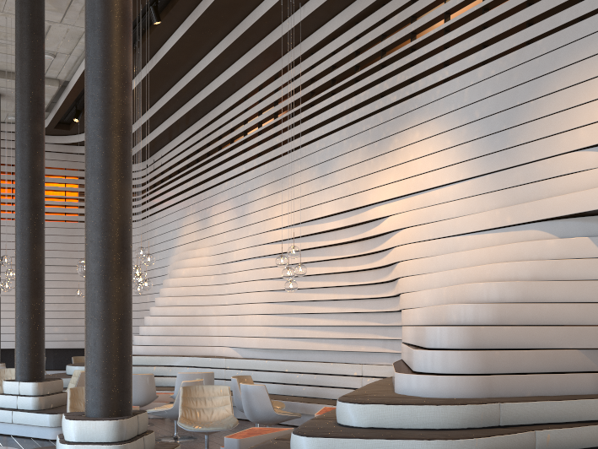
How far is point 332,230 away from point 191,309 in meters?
4.35

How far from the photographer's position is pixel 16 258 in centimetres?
992

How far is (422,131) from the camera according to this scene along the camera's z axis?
26.6 feet

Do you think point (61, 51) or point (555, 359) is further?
point (61, 51)

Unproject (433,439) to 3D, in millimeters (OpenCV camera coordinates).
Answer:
(839, 1334, 4502)

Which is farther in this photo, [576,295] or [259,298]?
[259,298]

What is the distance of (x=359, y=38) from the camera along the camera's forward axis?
9.69 meters

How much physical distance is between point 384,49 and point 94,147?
4244 mm

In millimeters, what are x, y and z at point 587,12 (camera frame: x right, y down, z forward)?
(2332, -1696, 6246)

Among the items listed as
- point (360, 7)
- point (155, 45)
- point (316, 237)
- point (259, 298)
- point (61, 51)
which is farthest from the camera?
point (61, 51)

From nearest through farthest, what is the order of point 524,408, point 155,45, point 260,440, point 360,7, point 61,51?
point 524,408 → point 260,440 → point 360,7 → point 155,45 → point 61,51

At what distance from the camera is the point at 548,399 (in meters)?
5.18

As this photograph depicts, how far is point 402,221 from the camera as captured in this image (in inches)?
327

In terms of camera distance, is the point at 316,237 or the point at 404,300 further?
the point at 316,237

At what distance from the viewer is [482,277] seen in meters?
6.56

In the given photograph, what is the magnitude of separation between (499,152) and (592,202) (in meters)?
1.32

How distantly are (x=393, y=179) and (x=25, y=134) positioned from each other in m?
4.95

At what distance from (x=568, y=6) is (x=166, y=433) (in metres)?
6.92

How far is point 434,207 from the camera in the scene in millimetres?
7816

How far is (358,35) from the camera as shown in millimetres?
9651

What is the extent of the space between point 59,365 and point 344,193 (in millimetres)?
11468

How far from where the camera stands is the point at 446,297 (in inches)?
265

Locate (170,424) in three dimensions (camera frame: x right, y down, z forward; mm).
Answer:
(-1872, 2905, 10591)
